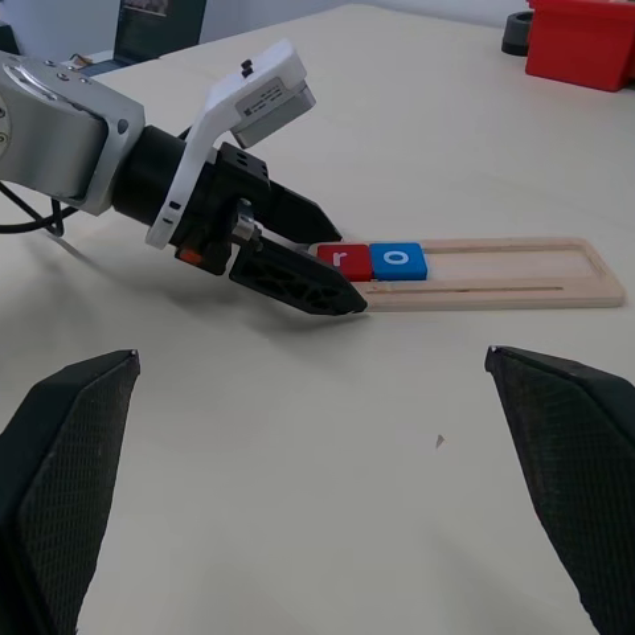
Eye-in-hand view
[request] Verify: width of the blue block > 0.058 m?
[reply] nope
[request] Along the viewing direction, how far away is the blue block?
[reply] 0.304 m
